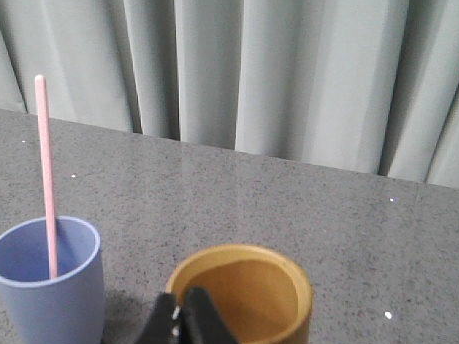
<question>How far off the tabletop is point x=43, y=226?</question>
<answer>100 millimetres</answer>
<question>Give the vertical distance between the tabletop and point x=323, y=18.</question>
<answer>176 millimetres</answer>
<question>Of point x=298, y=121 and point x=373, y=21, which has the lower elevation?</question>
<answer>point x=298, y=121</answer>
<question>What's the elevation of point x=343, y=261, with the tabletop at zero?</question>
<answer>0 millimetres</answer>
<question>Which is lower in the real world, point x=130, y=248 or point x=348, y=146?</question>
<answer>point x=130, y=248</answer>
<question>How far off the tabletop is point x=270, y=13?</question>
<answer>182 millimetres</answer>
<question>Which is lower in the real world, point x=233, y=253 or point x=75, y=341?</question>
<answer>point x=75, y=341</answer>
